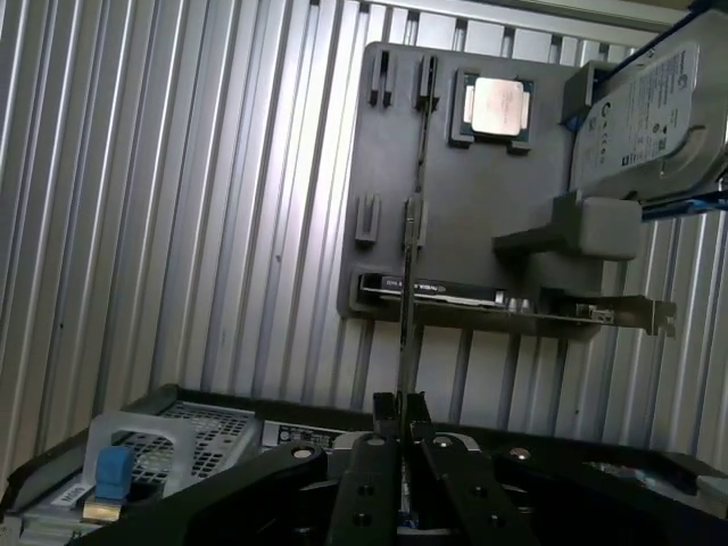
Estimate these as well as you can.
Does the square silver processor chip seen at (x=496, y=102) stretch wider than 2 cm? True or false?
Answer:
true
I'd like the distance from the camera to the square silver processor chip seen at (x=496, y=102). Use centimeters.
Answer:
33.7 cm
